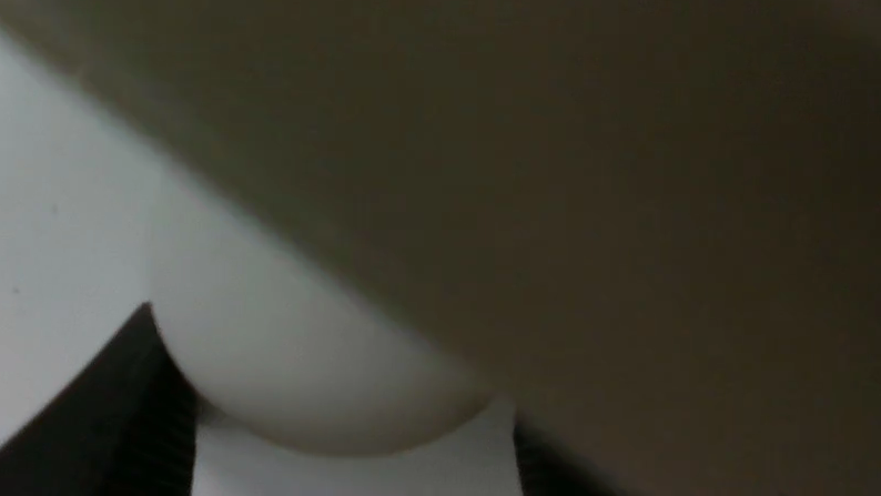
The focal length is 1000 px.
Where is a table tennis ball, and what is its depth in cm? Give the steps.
Pixel: (322, 375)
Endpoints: (148, 253), (419, 443)
Apparent span = √((419 - 148)² + (443 - 253)²) = 331 px
Physical span ≈ 3.6 cm
Distance from the camera = focal length · physical span / apparent span = 1000 · 3.6 / 331 = 10.9 cm
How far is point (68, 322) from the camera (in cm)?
12.3
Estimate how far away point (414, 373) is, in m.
0.106
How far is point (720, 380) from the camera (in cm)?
11.9
